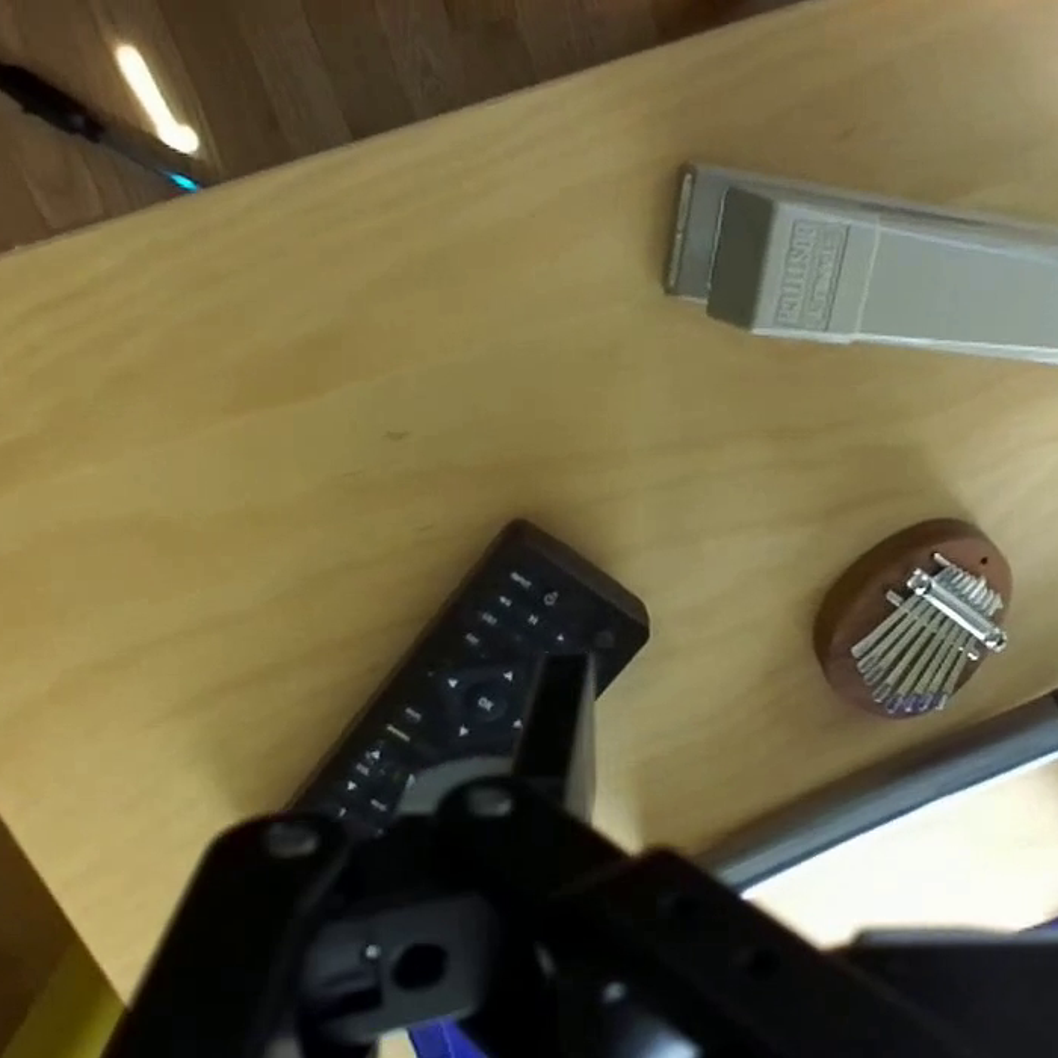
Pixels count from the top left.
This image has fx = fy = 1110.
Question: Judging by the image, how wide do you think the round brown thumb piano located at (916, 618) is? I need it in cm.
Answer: Close to 6.9 centimeters.

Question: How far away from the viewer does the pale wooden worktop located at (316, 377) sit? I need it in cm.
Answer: It's roughly 32.5 centimeters from the lens.

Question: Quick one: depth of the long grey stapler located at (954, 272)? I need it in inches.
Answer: It's 11.0 inches away.

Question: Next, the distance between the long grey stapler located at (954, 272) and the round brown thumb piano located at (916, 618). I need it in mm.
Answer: That's roughly 116 millimeters.

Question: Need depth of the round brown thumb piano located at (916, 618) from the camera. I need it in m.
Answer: The depth is 0.350 meters.

